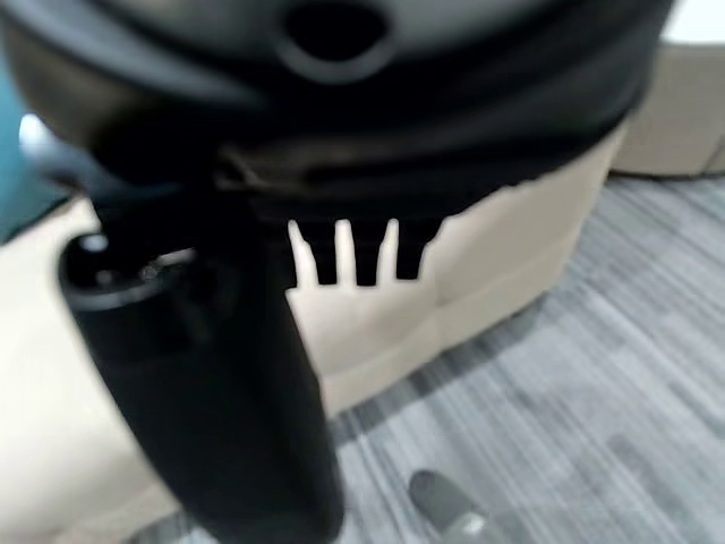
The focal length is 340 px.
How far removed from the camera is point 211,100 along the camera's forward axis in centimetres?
4.7

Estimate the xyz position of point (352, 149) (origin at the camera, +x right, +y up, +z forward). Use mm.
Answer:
(-1, 21, 54)

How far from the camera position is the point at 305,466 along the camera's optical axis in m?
0.091

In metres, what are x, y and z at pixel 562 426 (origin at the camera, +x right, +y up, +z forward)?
(0.357, -0.253, 0.608)

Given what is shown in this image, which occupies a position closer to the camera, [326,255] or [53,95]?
[53,95]

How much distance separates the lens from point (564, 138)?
5.7 centimetres

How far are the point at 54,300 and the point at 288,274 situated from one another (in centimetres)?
54.3

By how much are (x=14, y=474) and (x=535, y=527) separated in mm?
706

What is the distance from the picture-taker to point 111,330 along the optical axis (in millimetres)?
61

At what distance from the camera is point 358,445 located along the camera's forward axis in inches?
27.54

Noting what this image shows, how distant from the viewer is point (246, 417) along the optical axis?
77mm

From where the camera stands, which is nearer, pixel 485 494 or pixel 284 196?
pixel 284 196

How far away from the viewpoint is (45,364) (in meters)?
0.413

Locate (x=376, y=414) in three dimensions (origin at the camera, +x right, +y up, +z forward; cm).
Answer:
(3.3, -27.3, 71.9)

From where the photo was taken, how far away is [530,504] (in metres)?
0.561

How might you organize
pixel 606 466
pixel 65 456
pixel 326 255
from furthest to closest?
pixel 606 466 > pixel 65 456 > pixel 326 255

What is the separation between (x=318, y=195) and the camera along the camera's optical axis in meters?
0.064

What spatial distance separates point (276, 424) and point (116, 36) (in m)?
0.076

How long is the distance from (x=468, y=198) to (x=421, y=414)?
0.688 meters

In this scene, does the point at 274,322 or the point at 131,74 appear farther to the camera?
the point at 274,322

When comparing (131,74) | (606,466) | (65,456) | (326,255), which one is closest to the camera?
(131,74)

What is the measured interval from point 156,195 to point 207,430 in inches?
1.97
